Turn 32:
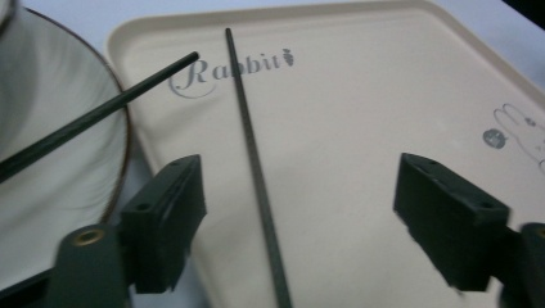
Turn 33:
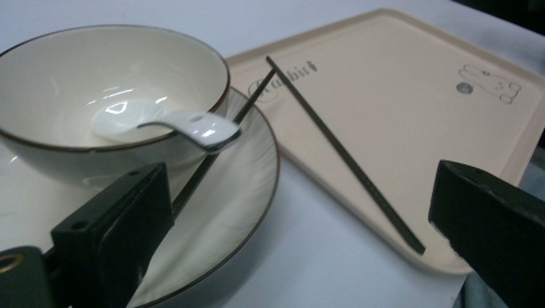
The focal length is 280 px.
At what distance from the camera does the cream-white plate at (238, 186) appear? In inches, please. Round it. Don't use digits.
seven inches
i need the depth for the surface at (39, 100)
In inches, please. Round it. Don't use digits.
six inches
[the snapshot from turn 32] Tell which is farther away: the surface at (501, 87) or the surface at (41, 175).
the surface at (501, 87)
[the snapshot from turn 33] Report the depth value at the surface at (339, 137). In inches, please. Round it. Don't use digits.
ten inches
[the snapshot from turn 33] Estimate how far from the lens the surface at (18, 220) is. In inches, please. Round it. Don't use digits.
six inches
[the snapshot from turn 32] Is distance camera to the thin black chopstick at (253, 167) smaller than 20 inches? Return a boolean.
true
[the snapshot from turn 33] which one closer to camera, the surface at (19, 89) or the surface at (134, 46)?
the surface at (19, 89)
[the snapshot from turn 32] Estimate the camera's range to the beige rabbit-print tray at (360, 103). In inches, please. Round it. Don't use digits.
eight inches
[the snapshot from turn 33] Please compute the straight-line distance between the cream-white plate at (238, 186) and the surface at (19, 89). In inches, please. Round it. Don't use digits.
five inches
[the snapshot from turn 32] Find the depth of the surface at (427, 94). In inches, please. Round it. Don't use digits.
ten inches
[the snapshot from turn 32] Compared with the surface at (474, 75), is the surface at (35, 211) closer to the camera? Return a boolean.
true
